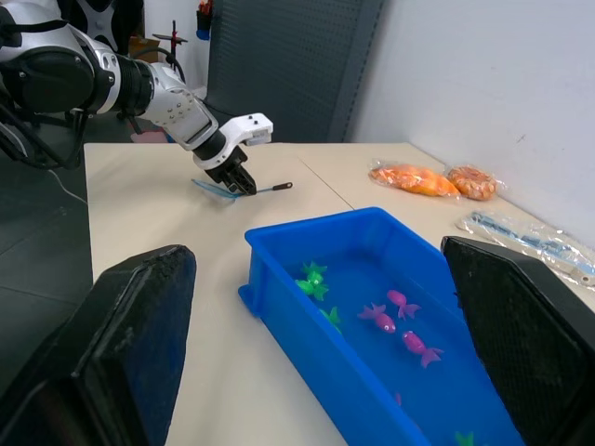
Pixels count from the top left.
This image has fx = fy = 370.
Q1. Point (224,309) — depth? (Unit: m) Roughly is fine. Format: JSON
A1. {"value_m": 0.36}

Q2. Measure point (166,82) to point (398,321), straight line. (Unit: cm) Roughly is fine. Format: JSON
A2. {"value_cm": 36}

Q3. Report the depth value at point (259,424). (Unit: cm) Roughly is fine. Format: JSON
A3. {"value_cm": 27}

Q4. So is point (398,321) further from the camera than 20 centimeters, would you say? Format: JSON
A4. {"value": true}

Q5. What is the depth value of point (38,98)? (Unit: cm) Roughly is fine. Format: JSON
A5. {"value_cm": 30}

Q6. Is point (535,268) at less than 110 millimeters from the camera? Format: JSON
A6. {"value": true}

